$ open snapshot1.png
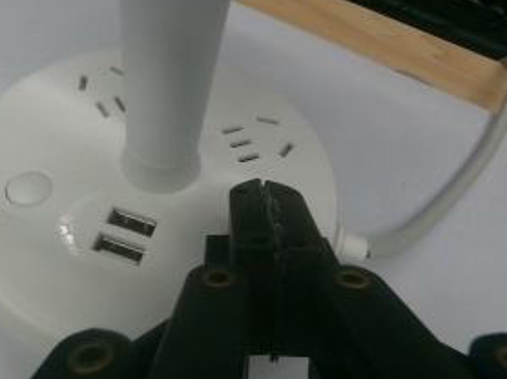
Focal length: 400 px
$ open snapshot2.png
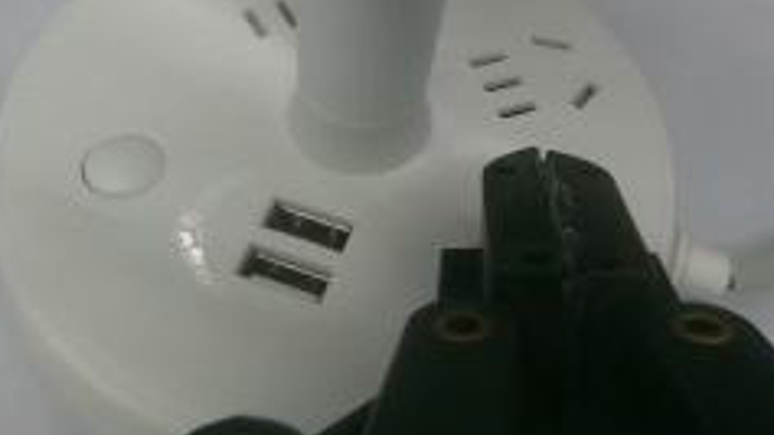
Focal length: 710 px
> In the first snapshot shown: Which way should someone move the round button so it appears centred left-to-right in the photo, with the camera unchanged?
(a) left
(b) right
(b) right
